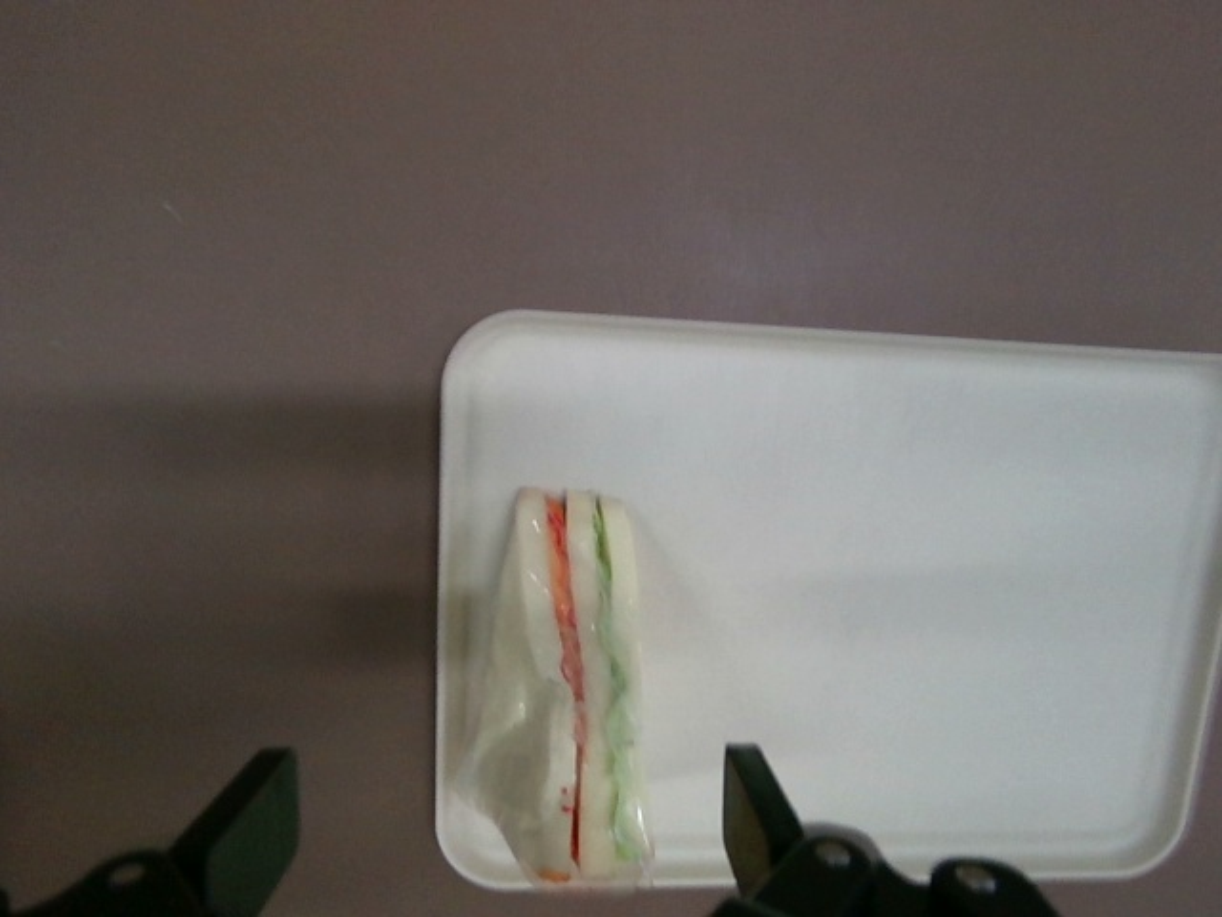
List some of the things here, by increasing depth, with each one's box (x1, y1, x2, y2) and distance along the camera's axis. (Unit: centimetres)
1. wrapped sandwich: [462, 489, 651, 885]; 31.9 cm
2. white plastic tray: [435, 311, 1222, 888]; 35.2 cm

